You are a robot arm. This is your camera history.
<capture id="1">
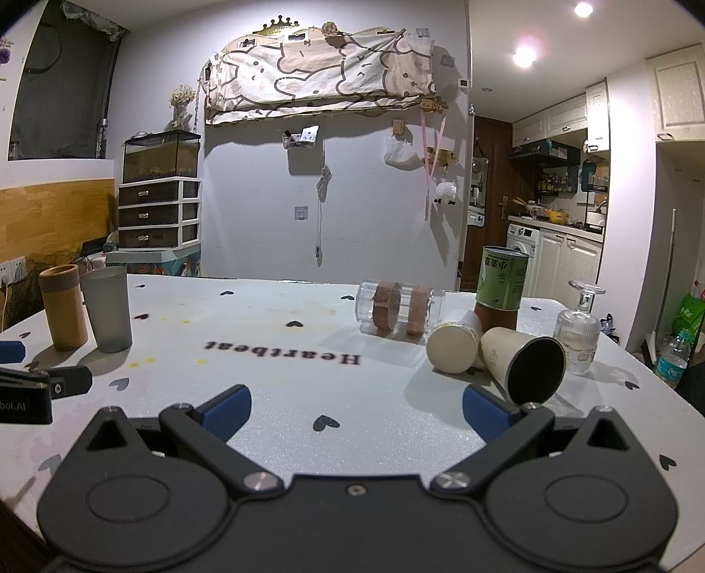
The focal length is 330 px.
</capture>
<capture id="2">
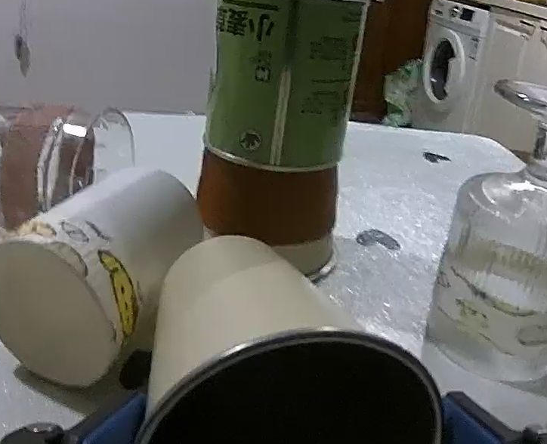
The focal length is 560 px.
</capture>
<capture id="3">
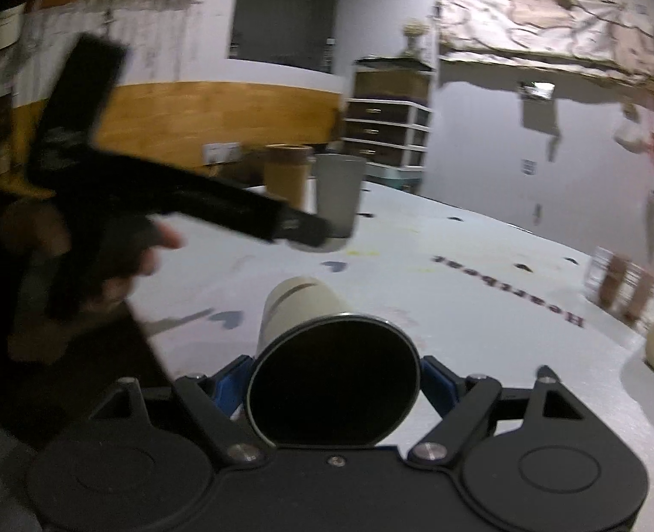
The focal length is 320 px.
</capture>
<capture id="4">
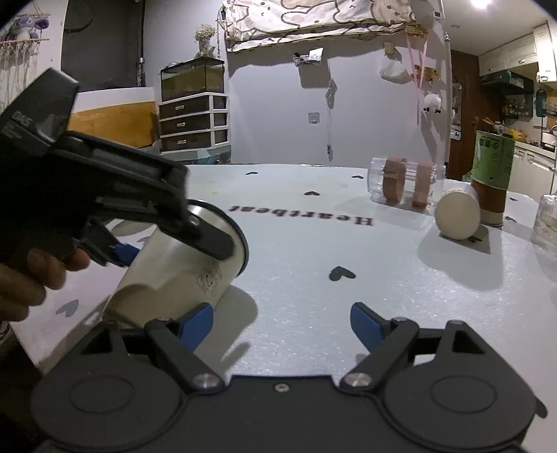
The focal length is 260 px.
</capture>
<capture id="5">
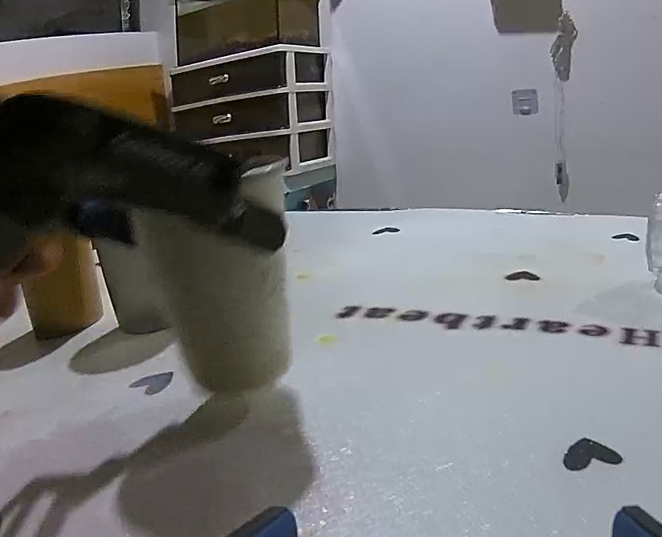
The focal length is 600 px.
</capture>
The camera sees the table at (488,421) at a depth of 0.258 metres.
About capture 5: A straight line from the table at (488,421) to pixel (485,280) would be 0.211 metres long.
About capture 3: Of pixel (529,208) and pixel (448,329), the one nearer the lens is pixel (448,329).
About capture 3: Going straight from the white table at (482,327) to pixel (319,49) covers 1.715 metres.
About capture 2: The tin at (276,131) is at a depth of 0.253 metres.
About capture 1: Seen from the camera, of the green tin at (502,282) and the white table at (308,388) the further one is the green tin.
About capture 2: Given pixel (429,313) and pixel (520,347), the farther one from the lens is pixel (429,313).
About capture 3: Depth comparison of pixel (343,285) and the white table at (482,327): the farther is pixel (343,285).
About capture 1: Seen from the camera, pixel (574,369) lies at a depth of 0.384 metres.
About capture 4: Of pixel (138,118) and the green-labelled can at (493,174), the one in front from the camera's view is the green-labelled can at (493,174).
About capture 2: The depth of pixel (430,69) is 2.829 metres.
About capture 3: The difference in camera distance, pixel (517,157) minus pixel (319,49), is -0.394 metres.
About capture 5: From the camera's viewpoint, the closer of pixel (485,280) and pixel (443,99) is pixel (485,280).
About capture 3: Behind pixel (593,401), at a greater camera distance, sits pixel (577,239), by 0.772 metres.
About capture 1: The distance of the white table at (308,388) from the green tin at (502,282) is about 0.300 metres.
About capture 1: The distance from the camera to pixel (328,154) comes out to 1.203 metres.
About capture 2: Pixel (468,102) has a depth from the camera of 2.500 metres.
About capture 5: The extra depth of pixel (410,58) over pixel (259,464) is 1.055 metres.
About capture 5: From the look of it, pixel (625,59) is 1.073 metres from the camera.
